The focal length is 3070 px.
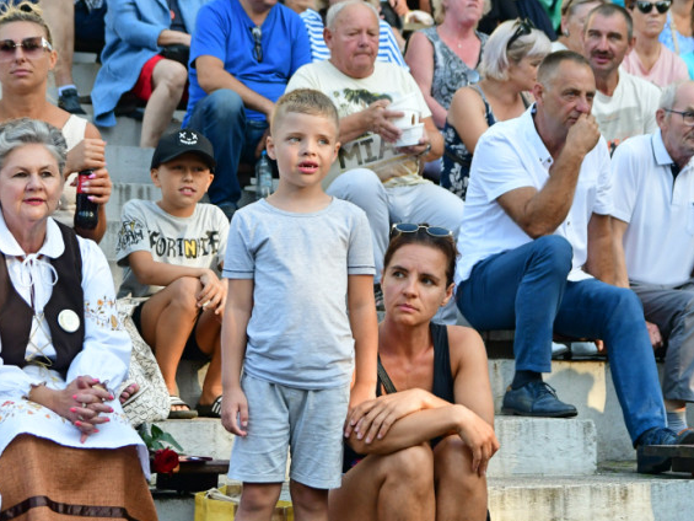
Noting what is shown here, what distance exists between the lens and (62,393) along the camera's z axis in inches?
349

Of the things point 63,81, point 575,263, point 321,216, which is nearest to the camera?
point 321,216

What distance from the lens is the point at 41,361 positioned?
30.5 ft

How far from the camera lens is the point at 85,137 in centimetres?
1201

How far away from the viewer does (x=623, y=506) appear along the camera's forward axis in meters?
11.2

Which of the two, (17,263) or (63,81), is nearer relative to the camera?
(17,263)

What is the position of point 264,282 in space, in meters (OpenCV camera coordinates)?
(-0.24, 0.06, 8.87)

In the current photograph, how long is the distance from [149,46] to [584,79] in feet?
12.1

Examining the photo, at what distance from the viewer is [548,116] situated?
1308 centimetres

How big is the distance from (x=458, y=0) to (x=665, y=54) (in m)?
1.94

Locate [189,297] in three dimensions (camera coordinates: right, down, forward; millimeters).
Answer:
(-576, 137, 11278)

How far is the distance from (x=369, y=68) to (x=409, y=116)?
0.89 m

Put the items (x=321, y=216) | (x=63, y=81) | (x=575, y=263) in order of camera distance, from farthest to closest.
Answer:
1. (x=63, y=81)
2. (x=575, y=263)
3. (x=321, y=216)

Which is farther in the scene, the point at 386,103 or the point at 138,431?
the point at 386,103

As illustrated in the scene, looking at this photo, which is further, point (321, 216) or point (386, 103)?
point (386, 103)

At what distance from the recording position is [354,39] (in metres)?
14.6

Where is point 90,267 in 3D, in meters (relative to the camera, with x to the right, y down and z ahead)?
(-0.81, 0.02, 9.68)

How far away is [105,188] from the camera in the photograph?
1140cm

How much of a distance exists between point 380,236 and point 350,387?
4.45m

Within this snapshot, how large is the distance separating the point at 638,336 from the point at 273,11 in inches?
174

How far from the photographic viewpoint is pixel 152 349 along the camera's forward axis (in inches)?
450

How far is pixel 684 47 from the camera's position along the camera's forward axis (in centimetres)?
1999

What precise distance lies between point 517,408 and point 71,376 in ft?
10.4
